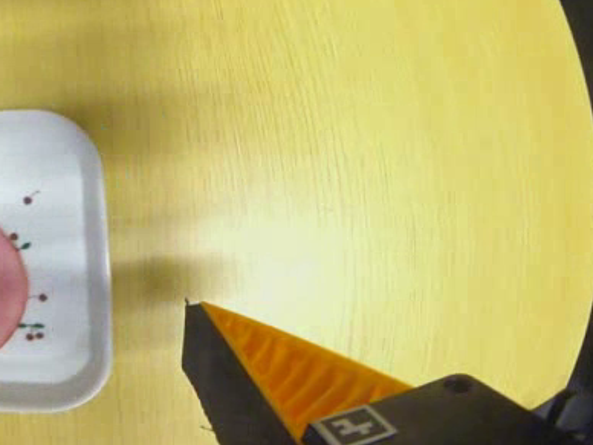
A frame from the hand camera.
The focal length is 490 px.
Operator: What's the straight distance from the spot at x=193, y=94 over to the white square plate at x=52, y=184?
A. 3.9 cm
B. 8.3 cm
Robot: B
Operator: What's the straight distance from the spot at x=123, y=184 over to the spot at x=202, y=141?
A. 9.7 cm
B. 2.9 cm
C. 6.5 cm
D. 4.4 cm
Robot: D
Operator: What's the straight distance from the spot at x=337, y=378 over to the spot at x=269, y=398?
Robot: 2.0 cm
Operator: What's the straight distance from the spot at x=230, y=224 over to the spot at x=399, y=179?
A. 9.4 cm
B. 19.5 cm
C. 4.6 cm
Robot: A
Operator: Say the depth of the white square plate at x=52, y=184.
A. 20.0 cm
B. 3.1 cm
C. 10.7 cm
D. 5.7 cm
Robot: A
